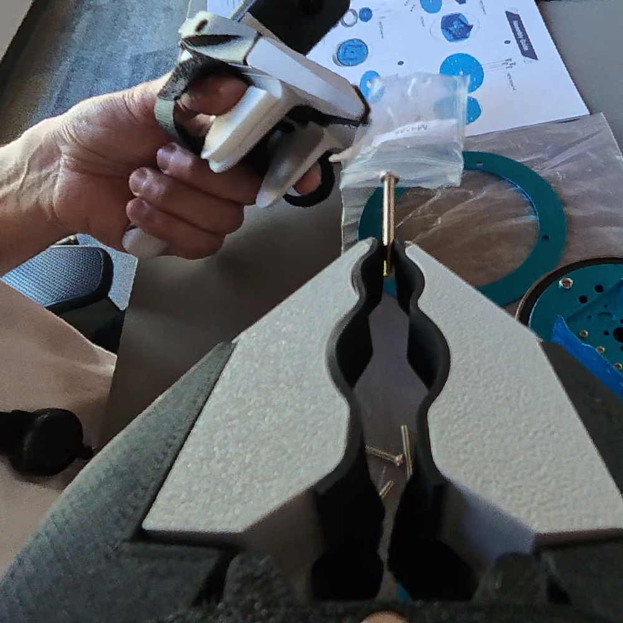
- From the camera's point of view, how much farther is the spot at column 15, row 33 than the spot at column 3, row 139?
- Close to 13.8 in.
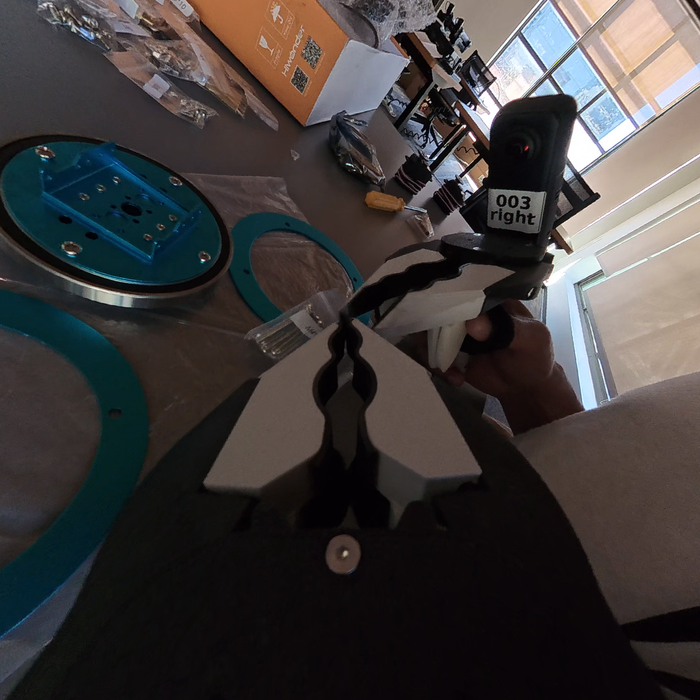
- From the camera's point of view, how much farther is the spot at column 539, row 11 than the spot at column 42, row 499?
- Close to 162.4 in.
